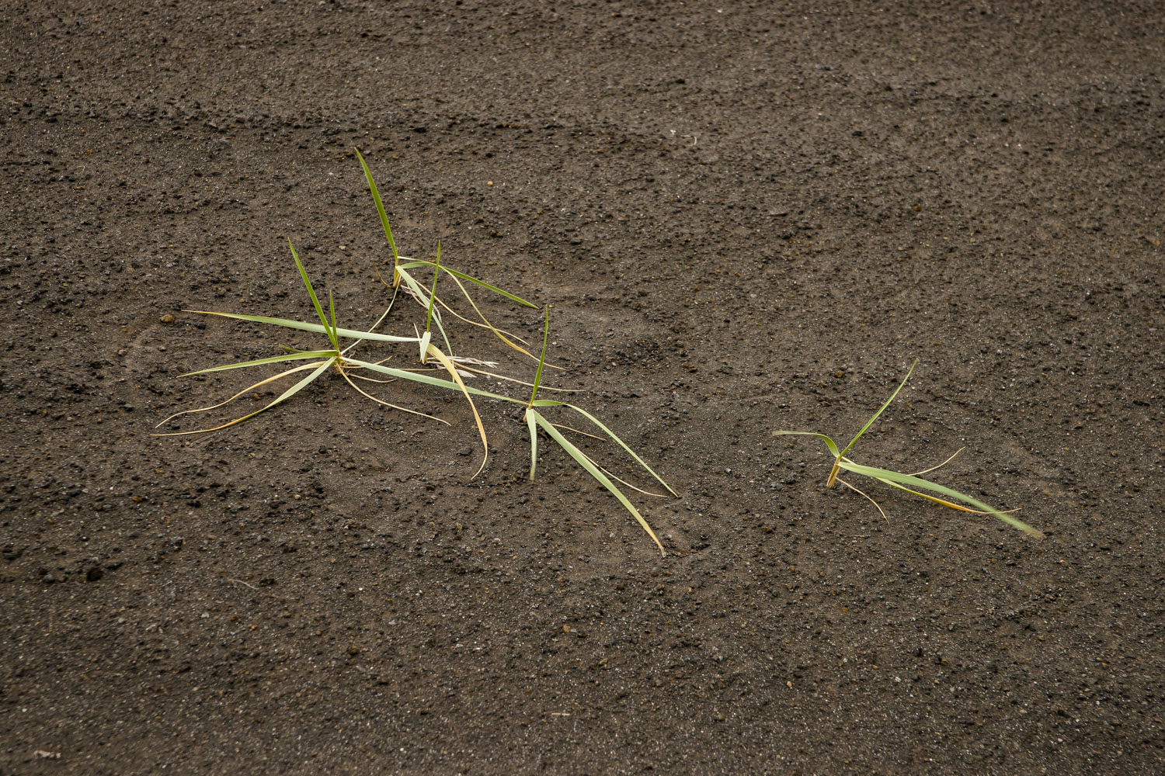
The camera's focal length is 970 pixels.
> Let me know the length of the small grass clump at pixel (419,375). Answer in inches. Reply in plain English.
The span of the small grass clump at pixel (419,375) along its longest direction is 19.5 inches.
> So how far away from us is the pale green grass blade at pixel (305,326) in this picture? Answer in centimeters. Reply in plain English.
The pale green grass blade at pixel (305,326) is at a depth of 94.8 centimeters.
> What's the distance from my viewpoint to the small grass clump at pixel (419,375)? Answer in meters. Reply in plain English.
The depth of the small grass clump at pixel (419,375) is 0.939 meters.
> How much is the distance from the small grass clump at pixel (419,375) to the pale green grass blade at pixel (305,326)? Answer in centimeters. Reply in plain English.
From the small grass clump at pixel (419,375) to the pale green grass blade at pixel (305,326) it is 12.2 centimeters.
